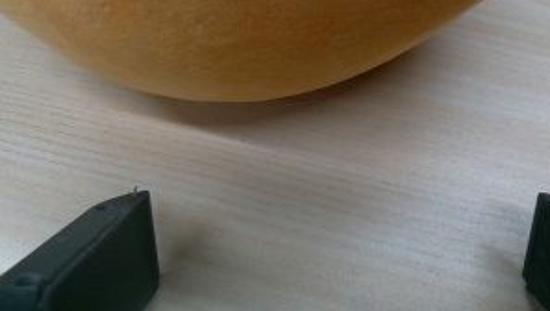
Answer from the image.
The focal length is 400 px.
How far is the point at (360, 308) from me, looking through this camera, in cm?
9.4 cm

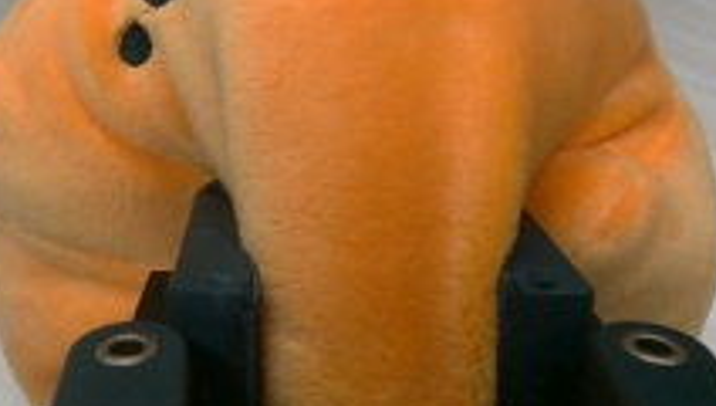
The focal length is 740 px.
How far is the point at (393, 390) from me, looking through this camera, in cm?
7.5 cm

